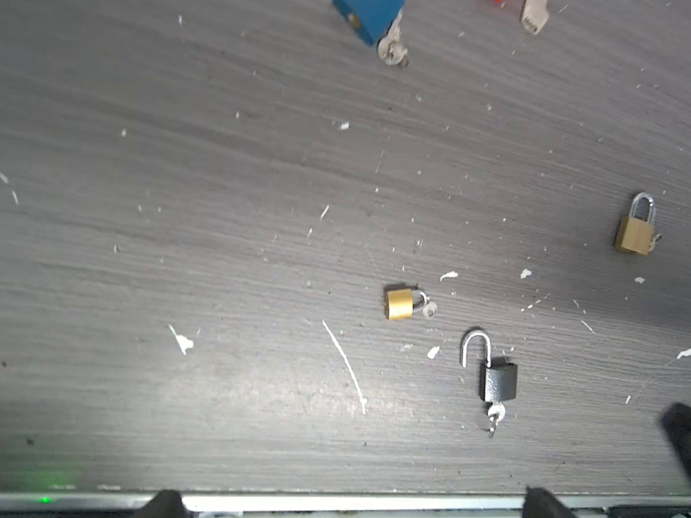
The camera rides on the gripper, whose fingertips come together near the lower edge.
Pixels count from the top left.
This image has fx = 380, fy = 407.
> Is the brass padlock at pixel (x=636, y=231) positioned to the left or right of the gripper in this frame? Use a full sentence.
To line up with the brass padlock at pixel (x=636, y=231), the gripper must shift right.
